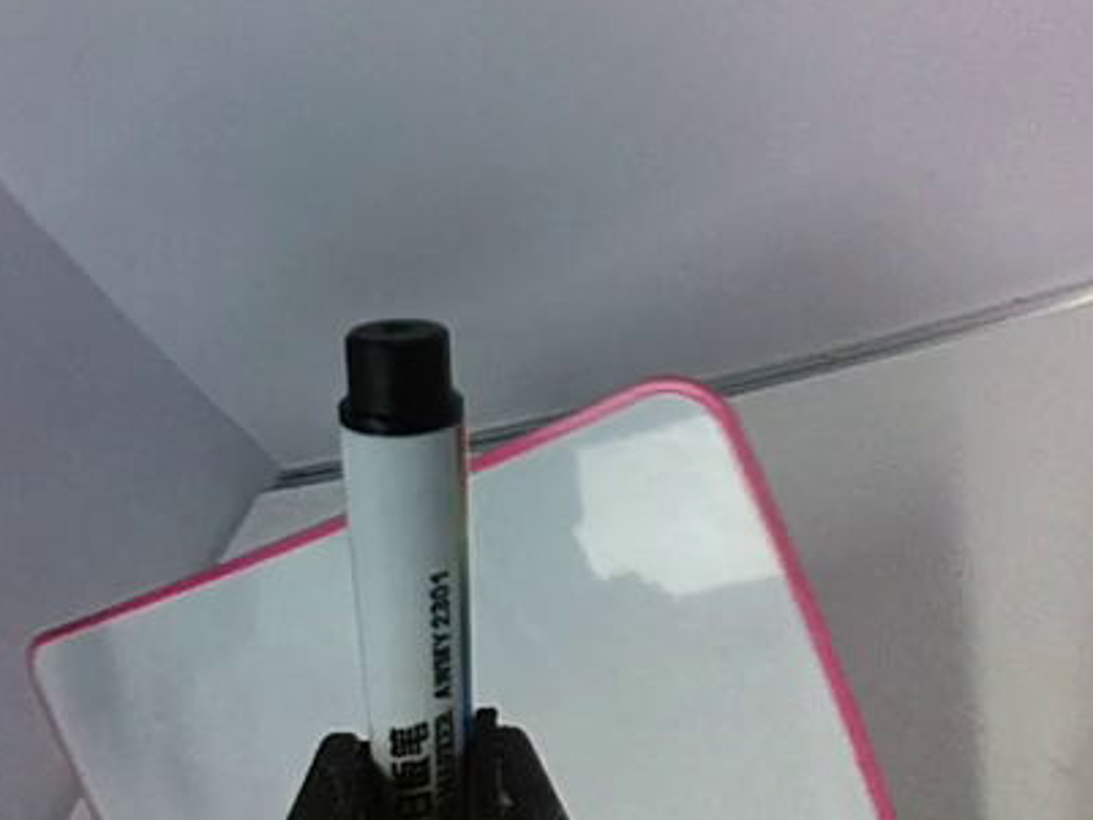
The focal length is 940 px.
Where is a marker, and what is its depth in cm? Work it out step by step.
Position in the image: (404, 543)
Edge pixels: (358, 639), (469, 632)
Apparent span = √((469 - 358)² + (639 - 632)²) = 111 px
True span ≈ 1.0 cm
Depth = focal length × true span / apparent span = 940 × 1.0 / 111 = 8.5 cm
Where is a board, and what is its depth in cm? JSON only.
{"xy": [655, 736], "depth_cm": 30.6}
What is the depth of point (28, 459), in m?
0.921
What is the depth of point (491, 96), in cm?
63.4
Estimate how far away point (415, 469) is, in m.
0.079
